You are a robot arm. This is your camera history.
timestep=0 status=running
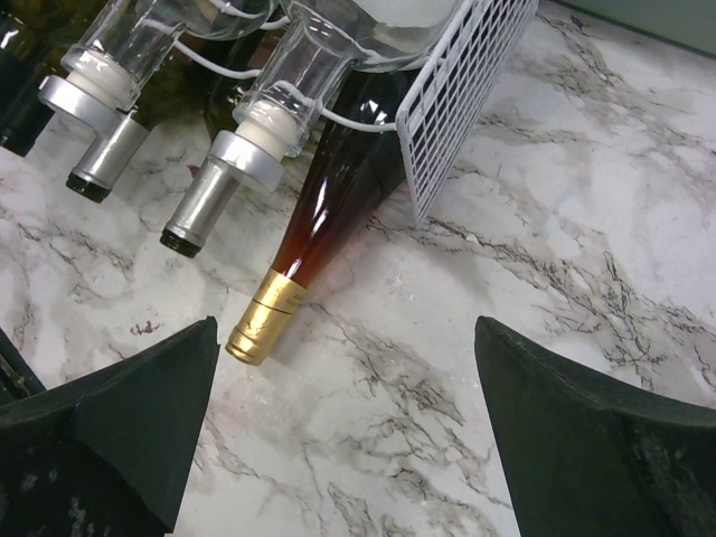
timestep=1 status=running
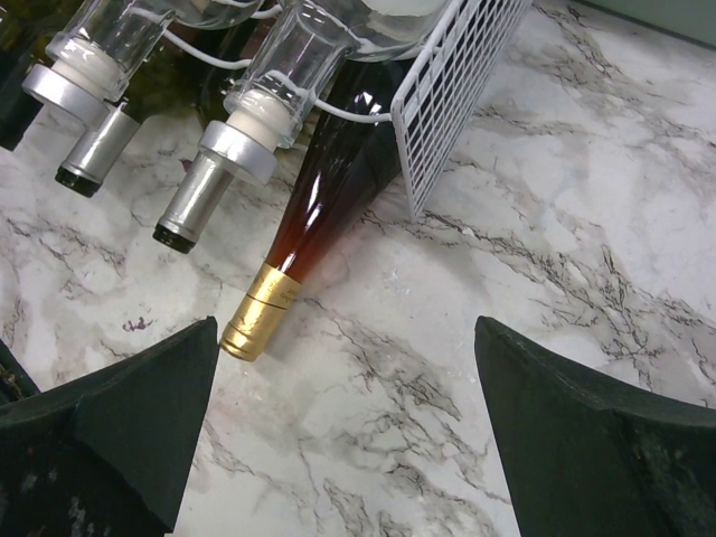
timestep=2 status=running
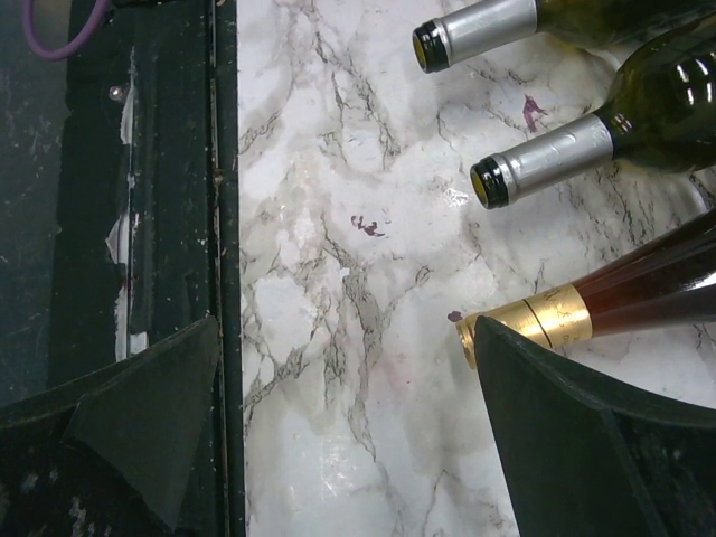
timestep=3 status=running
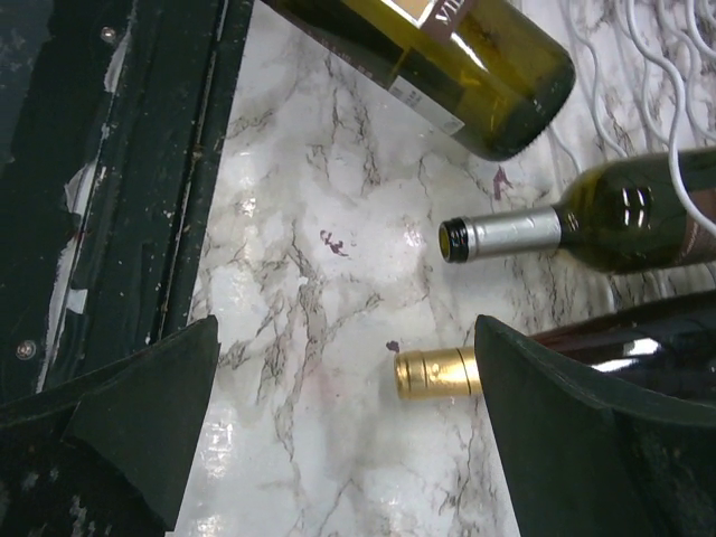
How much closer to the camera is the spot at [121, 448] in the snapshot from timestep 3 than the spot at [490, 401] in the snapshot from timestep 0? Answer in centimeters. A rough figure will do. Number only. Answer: 4
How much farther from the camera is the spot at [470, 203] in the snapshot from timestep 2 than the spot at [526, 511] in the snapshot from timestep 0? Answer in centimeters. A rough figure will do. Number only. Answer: 18
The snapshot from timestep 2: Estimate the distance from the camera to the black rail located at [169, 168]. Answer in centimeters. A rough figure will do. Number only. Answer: 33
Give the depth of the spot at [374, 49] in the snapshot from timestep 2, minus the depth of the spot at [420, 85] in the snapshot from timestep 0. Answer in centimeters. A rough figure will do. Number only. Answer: 13
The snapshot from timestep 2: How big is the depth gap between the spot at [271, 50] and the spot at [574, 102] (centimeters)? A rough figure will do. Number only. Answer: 5
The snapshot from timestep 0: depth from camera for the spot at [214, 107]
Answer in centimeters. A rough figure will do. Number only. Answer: 31
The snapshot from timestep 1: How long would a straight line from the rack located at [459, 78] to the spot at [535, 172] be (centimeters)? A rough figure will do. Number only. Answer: 11
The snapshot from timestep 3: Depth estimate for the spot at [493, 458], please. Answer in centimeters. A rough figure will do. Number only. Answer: 29
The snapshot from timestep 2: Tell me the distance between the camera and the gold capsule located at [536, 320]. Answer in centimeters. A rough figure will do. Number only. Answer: 22
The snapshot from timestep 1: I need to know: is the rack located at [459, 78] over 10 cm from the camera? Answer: yes
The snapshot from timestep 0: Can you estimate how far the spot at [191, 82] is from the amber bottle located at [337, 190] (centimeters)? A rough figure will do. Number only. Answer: 15
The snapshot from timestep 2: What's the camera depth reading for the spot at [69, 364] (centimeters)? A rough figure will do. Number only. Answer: 30
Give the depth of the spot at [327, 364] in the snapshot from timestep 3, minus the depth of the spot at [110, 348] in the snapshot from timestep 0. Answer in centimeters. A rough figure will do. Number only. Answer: -5
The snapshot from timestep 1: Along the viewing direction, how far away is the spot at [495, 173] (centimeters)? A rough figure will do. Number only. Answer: 33
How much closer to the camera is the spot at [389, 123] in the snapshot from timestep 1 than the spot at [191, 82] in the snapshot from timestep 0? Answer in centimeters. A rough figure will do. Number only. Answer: 5
